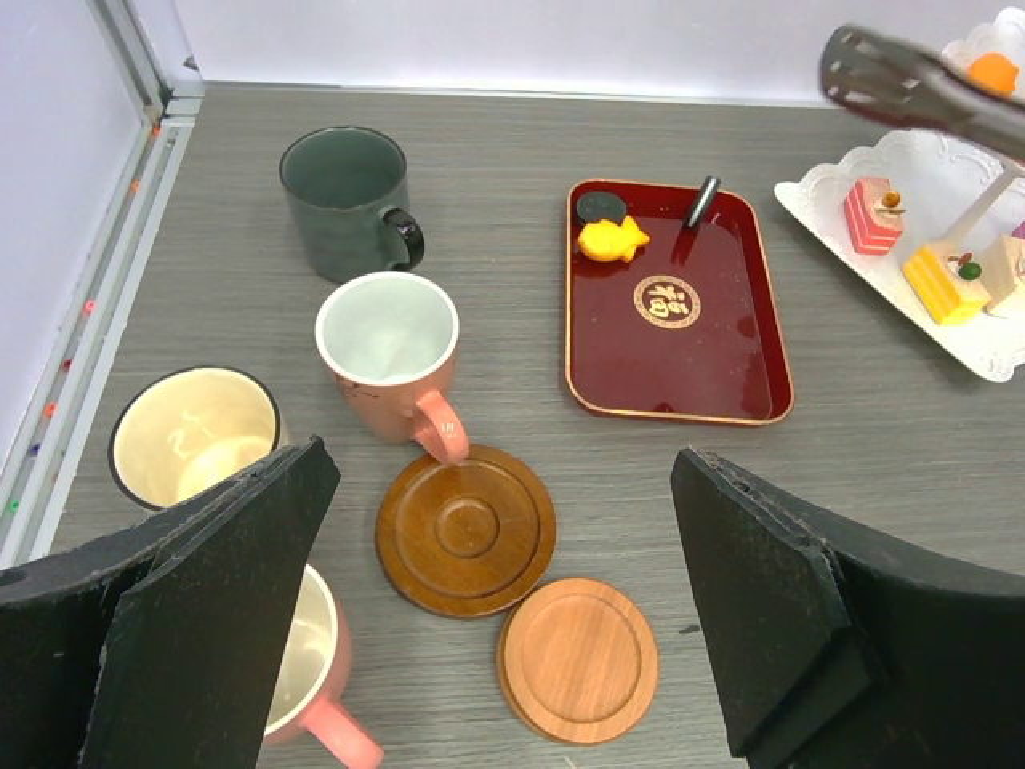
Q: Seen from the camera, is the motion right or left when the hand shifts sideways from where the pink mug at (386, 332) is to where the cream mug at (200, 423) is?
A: left
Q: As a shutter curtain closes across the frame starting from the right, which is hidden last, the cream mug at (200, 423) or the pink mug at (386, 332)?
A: the cream mug
